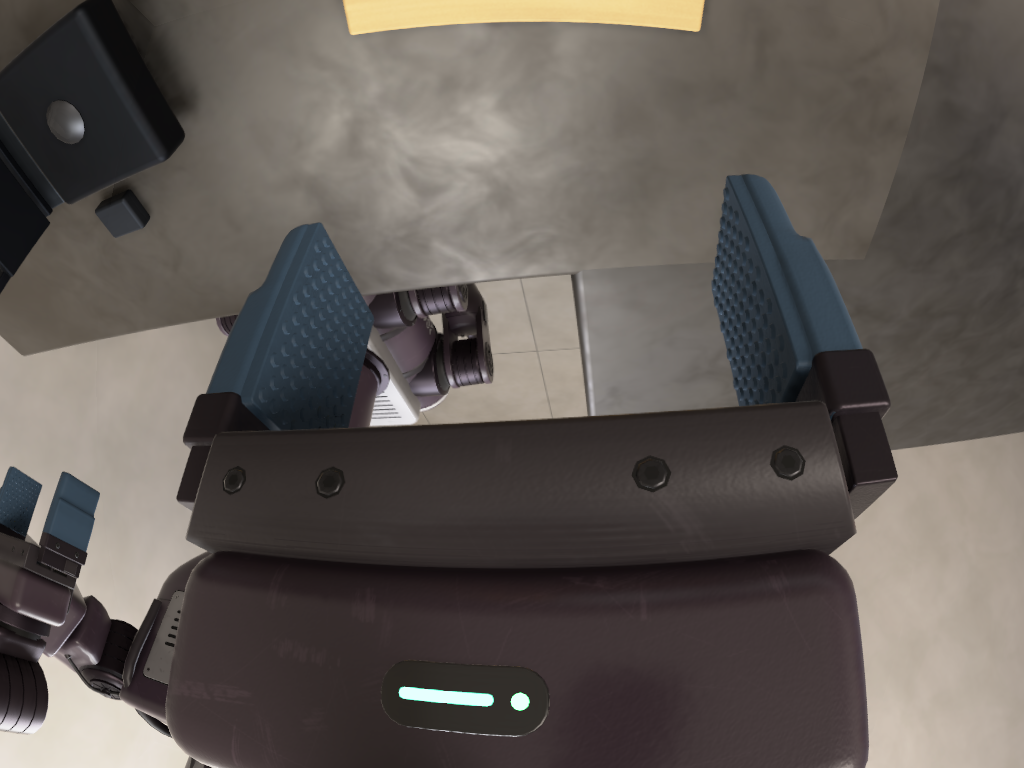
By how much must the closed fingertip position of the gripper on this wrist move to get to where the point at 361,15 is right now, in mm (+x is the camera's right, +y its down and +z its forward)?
(-96, -194, 135)

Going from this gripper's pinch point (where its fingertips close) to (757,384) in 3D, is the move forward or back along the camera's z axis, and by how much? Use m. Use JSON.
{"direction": "back", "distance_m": 0.029}

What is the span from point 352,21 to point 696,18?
0.693ft

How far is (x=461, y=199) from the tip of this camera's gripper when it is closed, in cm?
30.2

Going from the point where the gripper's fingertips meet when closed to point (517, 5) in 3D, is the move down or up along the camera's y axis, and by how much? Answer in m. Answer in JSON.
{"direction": "up", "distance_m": 0.191}

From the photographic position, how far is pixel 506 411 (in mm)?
2225

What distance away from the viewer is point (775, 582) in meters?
0.052

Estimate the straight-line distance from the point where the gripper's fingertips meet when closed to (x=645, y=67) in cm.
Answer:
26.0

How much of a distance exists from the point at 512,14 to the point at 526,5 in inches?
0.41

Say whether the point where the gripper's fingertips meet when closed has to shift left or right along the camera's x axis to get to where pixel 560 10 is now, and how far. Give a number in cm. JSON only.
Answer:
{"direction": "right", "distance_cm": 2.5}

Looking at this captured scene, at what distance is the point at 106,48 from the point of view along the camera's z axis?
222 mm

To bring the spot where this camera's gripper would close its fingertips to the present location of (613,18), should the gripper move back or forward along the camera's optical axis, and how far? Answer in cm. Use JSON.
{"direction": "forward", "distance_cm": 13.4}

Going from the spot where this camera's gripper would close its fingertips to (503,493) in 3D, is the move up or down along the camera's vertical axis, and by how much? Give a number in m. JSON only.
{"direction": "down", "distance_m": 0.046}

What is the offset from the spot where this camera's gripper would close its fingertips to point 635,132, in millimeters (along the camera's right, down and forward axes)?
(85, -147, 215)

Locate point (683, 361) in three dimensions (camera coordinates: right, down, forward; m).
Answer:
(0.192, -0.025, 0.570)

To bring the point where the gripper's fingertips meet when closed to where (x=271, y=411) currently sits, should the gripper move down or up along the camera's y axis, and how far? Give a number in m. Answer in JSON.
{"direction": "down", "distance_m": 0.038}

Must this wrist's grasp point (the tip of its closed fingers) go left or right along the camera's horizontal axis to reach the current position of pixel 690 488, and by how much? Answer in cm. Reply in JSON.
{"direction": "right", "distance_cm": 1.8}

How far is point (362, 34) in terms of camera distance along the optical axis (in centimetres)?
28.4

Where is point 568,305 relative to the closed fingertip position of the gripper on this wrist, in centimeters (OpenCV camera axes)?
(17.5, -21.5, 152.7)
